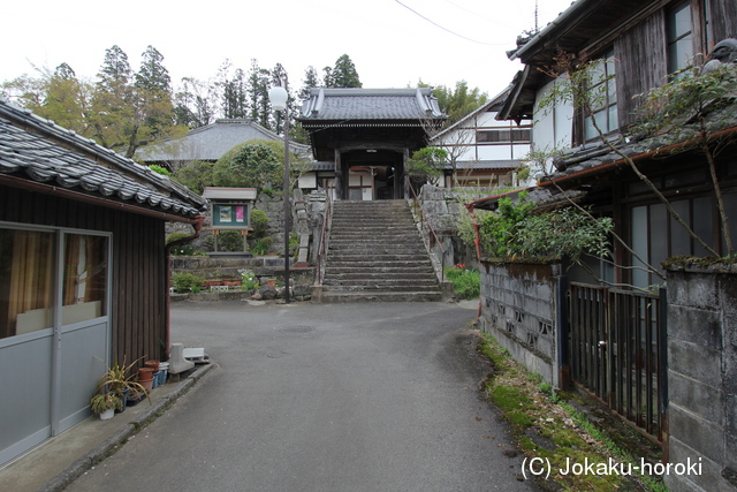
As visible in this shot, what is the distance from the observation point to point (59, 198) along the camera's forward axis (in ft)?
12.9

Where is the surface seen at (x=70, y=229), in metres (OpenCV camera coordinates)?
(-3.02, -0.16, 4.05)

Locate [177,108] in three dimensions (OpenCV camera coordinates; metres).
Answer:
(-19.10, -13.74, 40.00)

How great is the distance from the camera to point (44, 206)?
12.3 ft

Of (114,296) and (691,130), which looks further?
(114,296)

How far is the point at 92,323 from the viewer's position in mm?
4379

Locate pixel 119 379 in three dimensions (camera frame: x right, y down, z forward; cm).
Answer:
(-285, 153, 456)

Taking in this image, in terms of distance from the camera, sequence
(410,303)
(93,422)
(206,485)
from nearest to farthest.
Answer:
(206,485) < (93,422) < (410,303)

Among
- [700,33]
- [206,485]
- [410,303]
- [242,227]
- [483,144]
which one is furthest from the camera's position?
[483,144]

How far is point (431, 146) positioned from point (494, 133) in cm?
601

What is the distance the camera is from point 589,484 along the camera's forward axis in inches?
115

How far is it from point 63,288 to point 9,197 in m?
1.08

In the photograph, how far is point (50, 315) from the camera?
3.90 metres

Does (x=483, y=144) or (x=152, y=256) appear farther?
(x=483, y=144)

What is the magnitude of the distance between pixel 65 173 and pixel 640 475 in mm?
5165

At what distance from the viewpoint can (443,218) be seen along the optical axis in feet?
49.8

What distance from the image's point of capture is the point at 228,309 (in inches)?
451

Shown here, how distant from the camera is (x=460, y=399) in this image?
4758 millimetres

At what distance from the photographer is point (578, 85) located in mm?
3828

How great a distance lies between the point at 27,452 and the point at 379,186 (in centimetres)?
2512

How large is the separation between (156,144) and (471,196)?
605 inches

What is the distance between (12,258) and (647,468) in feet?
17.8

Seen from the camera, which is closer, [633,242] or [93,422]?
[93,422]
